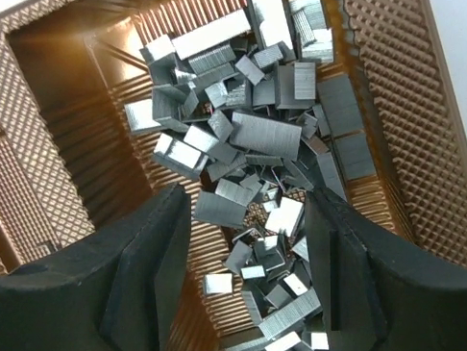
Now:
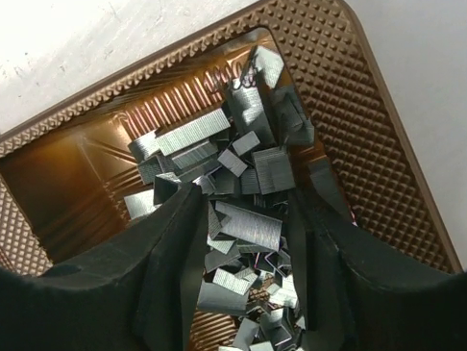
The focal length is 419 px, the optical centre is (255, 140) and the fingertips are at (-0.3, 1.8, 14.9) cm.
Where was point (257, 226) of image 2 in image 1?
[272, 134]
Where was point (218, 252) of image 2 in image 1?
[222, 163]
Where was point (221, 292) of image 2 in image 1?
[220, 203]
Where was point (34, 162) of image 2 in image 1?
[43, 50]
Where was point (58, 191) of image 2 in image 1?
[62, 87]
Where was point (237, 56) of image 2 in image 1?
out of view
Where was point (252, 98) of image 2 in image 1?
[274, 6]
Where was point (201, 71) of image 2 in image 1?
out of view
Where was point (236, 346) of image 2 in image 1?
[227, 270]
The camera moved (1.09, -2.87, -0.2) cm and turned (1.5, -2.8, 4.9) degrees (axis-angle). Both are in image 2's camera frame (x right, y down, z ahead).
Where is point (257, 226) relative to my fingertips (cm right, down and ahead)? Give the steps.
Match in image 1: (272, 134)
Lens distortion: small
With the camera's turn undone = (272, 134) rotated by (-1.5, 2.8, -4.9) degrees = (292, 143)
Shift in y = 143 - 226 = -83 px
Pixels from centre = 143 - 140 = 3 px
Depth = (focal length × move down - pixels from centre × move ahead) / shift = (419 × (-2.87) - 3 × (-0.2)) / (-83) = (-1202.53 - (-0.6)) / (-83) = -1201.93 / (-83) = 14.5 cm
Right of the camera = (x - centre x) × depth / focal length = (257 - 255) × 14.5 / 419 = 0.1 cm
Down from the camera = (y - centre y) × depth / focal length = (226 - 140) × 14.5 / 419 = 3.0 cm
Offset = (right, down, depth) - fingertips = (0.1, 3.0, 14.5) - (-0.3, 1.8, 14.9) = (0.4, 1.2, -0.4) cm
Between the fingers? yes
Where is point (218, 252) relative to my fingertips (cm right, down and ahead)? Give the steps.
Match in image 1: (222, 163)
Lens distortion: small
With the camera's turn undone = (222, 163) rotated by (-1.5, 2.8, -4.9) degrees = (245, 176)
Shift in y = 176 - 252 = -76 px
Pixels from centre = 176 - 140 = 36 px
Depth = (focal length × move down - pixels from centre × move ahead) / shift = (419 × (-2.87) - 36 × (-0.2)) / (-76) = (-1202.53 - (-7.2)) / (-76) = -1195.33 / (-76) = 15.7 cm
Right of the camera = (x - centre x) × depth / focal length = (218 - 255) × 15.7 / 419 = -1.4 cm
Down from the camera = (y - centre y) × depth / focal length = (252 - 140) × 15.7 / 419 = 4.2 cm
Offset = (right, down, depth) - fingertips = (-1.4, 4.2, 15.7) - (-0.3, 1.8, 14.9) = (-1.1, 2.4, 0.8) cm
Between the fingers? no
